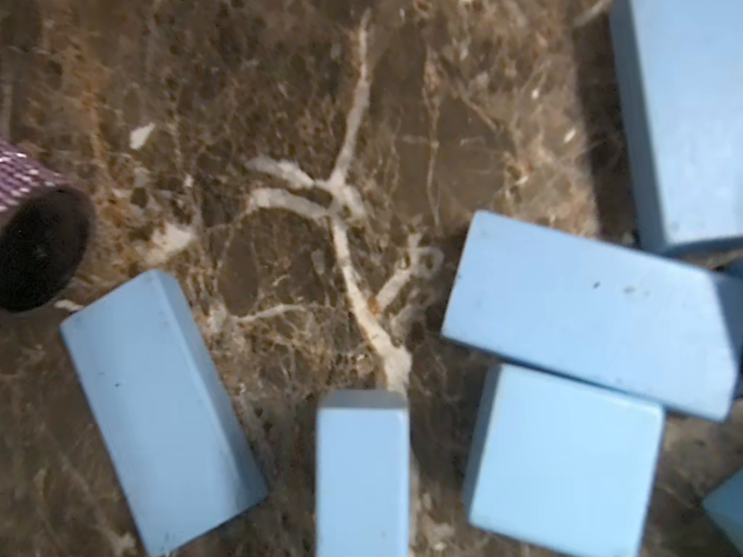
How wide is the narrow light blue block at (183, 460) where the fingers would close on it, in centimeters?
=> Approx. 3.1 cm
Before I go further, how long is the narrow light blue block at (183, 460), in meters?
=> Approx. 0.060 m
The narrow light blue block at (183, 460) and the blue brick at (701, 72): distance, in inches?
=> Approx. 5.6 in
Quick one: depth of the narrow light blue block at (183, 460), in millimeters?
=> Approx. 133 mm
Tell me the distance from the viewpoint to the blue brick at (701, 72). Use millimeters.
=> Approx. 121 mm
